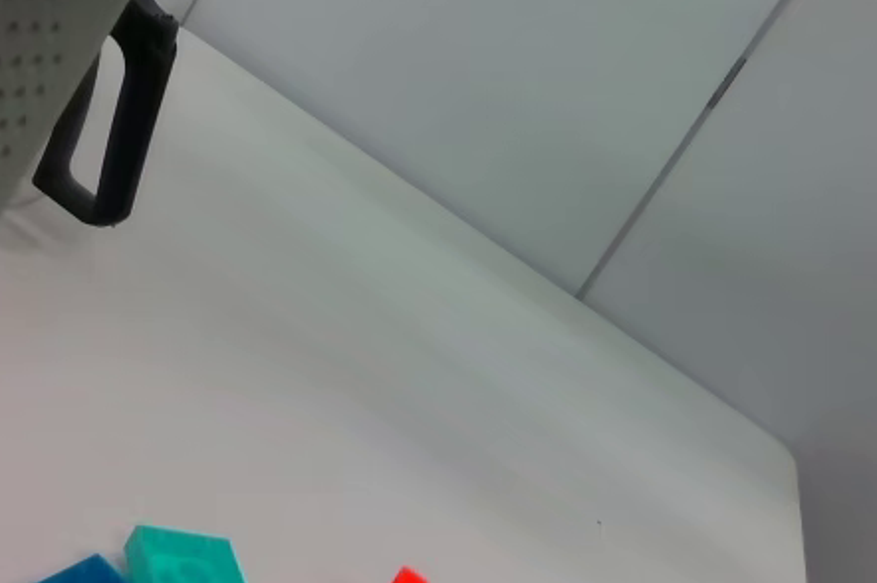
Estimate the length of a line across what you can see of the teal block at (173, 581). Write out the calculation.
Real size: about 3.3 cm
Edge pixels: (131, 581), (243, 581)
Size in pixels = 243 - 131 = 112 px
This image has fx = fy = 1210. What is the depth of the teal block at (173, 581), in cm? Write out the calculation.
Distance = focal length * real size / size in pixels = 1210 * 3.3 / 112 = 35.7 cm
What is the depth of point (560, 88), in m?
0.912
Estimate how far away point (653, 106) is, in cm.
89.5
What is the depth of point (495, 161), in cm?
93.0
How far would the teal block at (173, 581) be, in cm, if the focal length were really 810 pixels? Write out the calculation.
Distance = focal length * real size / size in pixels = 810 * 3.3 / 112 = 23.9 cm
